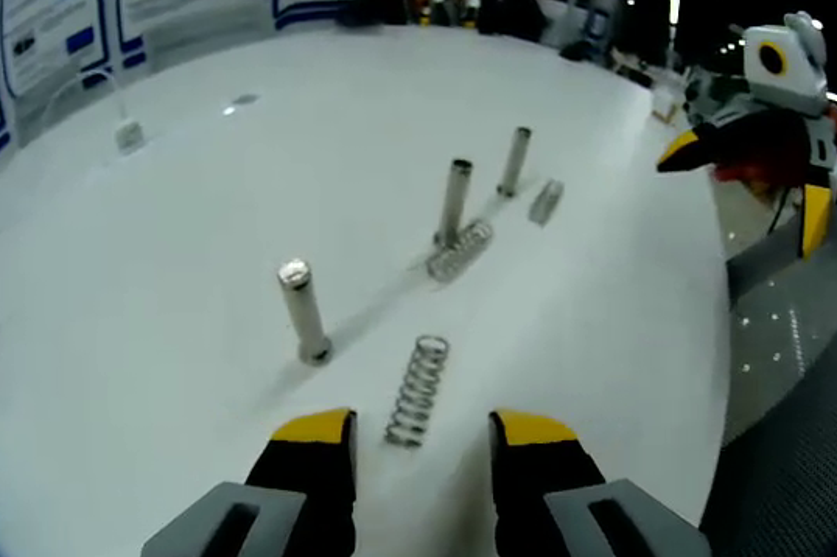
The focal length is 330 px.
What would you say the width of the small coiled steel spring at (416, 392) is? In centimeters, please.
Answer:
1.7 centimeters
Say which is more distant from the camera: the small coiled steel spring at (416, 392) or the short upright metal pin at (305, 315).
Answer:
the small coiled steel spring
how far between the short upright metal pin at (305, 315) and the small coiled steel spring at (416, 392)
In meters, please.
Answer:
0.061 meters
